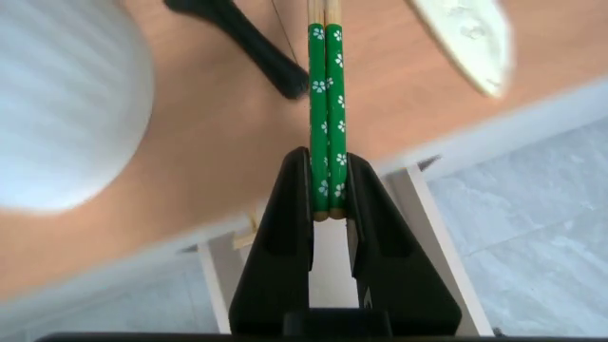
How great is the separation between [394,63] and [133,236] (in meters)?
0.204

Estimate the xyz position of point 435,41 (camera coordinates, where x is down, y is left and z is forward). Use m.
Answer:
(-0.083, -0.087, 0.199)

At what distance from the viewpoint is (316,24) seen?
5.39 inches

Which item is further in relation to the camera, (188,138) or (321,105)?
(188,138)

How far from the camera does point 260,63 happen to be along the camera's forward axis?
0.215 meters

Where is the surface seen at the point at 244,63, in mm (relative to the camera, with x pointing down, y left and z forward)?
(-76, 41, 221)

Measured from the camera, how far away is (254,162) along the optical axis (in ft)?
0.662

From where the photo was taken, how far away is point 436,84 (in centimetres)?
19.3

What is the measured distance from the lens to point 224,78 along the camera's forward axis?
0.220 m

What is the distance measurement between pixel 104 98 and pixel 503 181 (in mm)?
967

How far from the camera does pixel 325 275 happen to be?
572 millimetres

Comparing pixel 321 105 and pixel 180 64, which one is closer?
pixel 321 105

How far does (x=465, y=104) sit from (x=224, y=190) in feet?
0.526

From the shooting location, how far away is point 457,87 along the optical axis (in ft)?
0.631

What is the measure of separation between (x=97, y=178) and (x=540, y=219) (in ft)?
3.373

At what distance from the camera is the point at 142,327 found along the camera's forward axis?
3.142ft

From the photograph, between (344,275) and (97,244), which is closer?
(97,244)

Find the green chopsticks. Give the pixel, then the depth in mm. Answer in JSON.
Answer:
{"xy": [323, 75], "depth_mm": 132}
